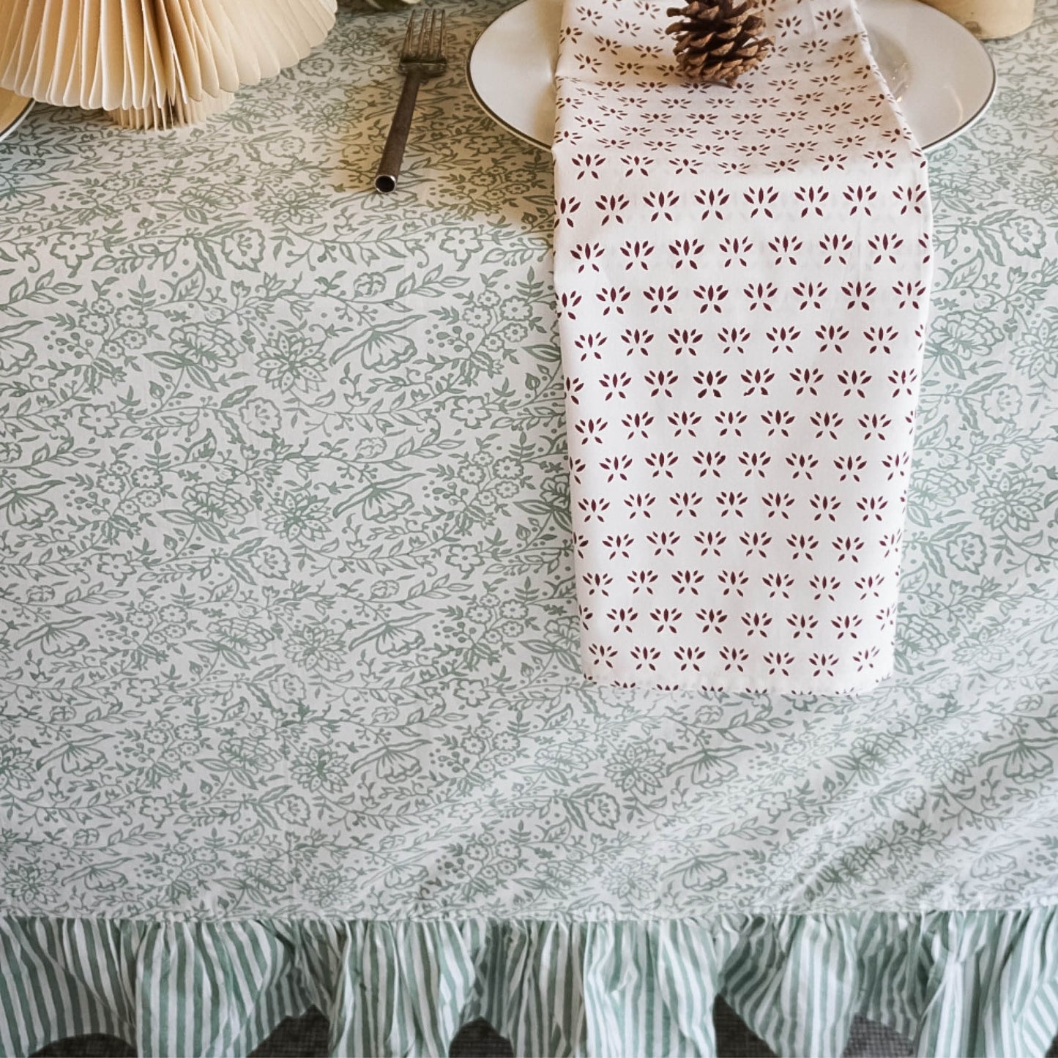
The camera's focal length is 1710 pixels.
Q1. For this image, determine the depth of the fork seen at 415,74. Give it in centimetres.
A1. 90.0

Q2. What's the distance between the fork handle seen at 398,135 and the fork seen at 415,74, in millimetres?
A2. 71

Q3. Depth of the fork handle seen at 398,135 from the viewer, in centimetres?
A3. 84.5

